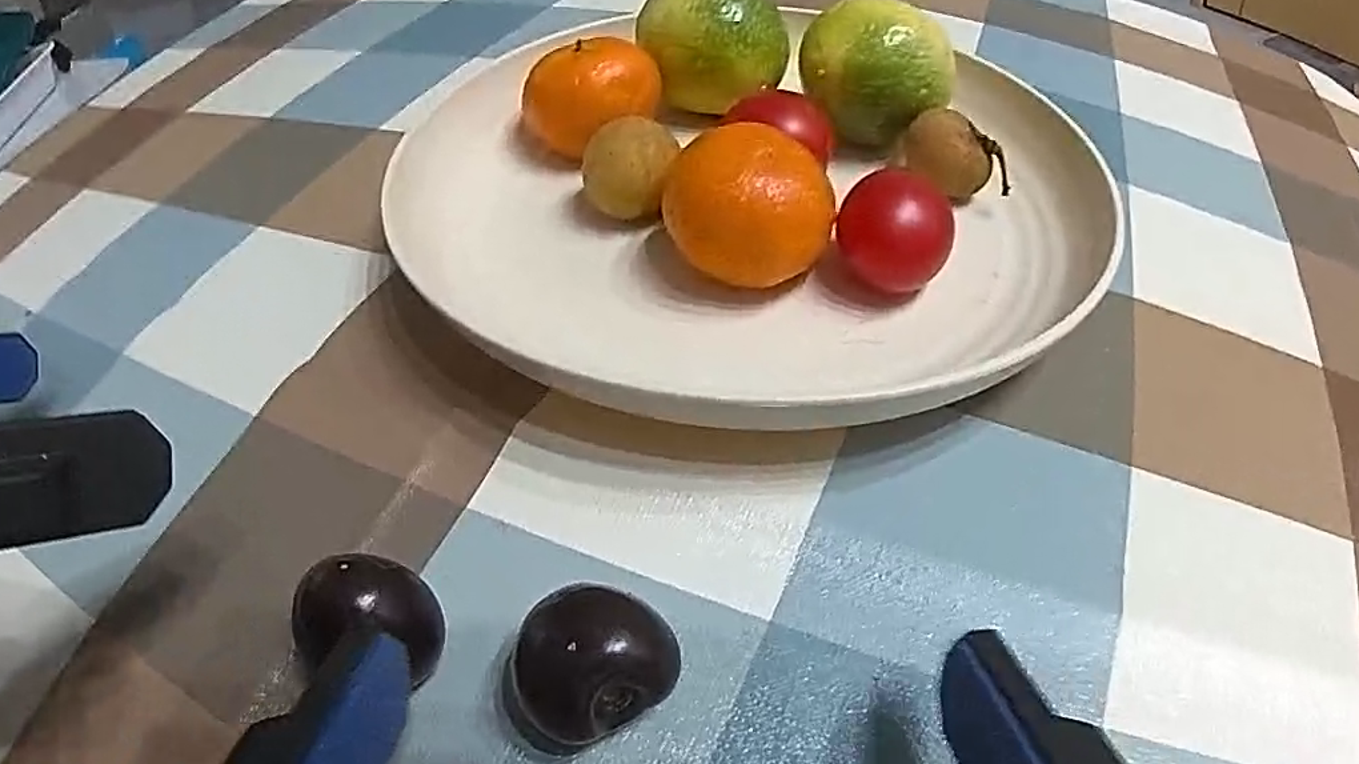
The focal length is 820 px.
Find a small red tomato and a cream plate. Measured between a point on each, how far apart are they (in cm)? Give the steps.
Small red tomato: pixel (896, 227), depth ≈ 18.2 cm
Cream plate: pixel (592, 306), depth ≈ 19.9 cm
Offset across the image ≈ 7.4 cm
Depth offset = 19.9 - 18.2 = 1.7 cm
Straight-line distance = √(offset across the image² + depth offset²) = √(7.4² + 1.7²) = 7.6 cm
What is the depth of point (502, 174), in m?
0.236
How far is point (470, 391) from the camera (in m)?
0.187
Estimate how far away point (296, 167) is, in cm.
26.7
